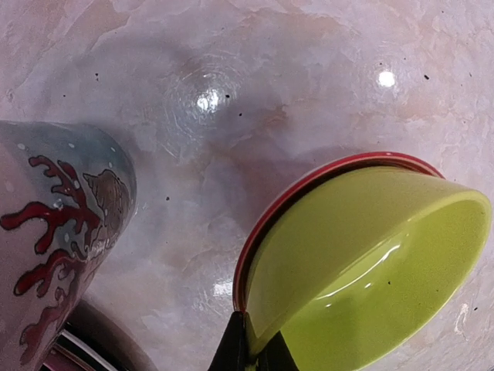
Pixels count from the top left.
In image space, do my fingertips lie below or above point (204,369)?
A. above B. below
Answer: A.
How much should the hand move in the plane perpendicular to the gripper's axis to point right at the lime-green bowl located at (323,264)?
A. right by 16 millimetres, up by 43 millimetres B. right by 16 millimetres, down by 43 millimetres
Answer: A.
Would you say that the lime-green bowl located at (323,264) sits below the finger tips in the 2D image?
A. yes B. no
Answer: B.
